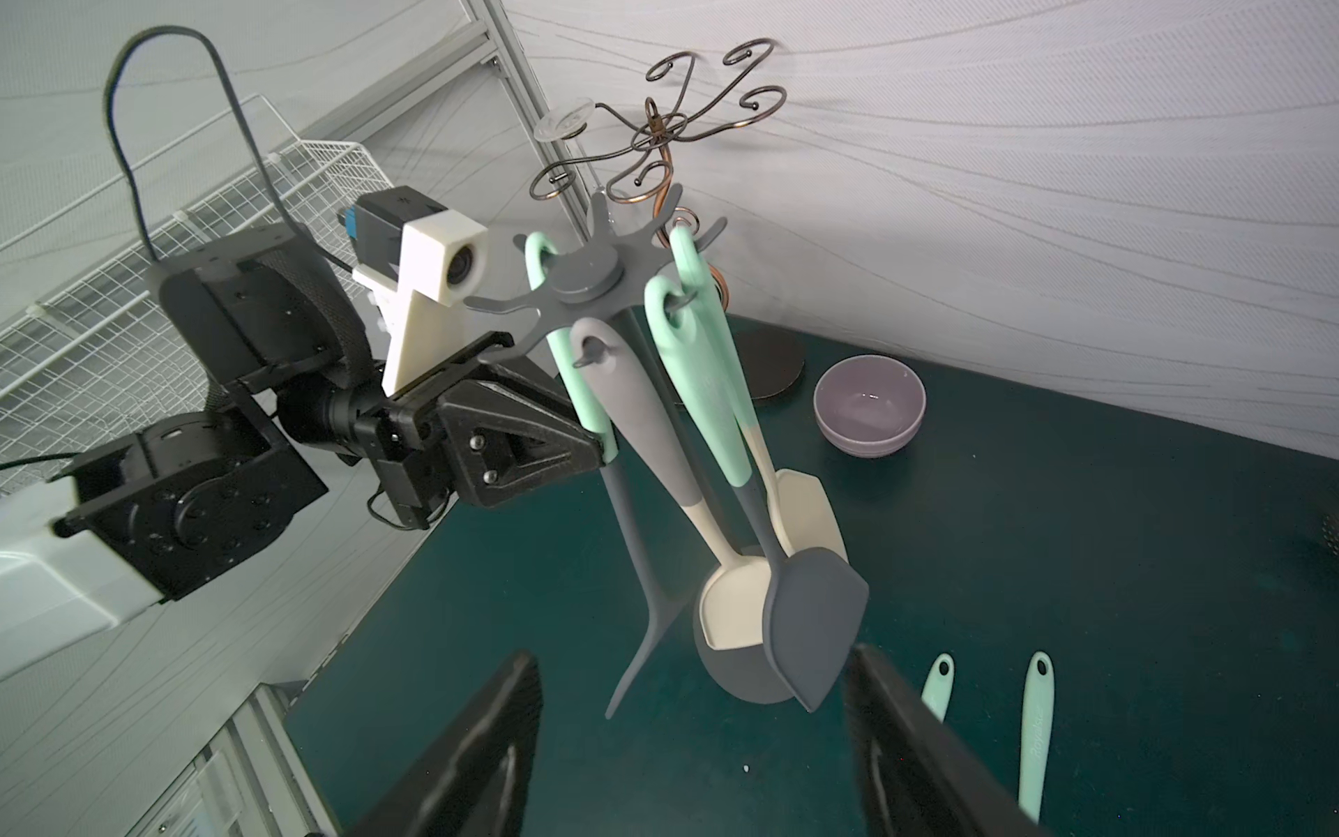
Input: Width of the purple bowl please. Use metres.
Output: 0.123 m
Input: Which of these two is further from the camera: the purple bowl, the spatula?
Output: the purple bowl
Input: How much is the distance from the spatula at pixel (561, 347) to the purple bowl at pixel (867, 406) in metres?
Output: 0.454 m
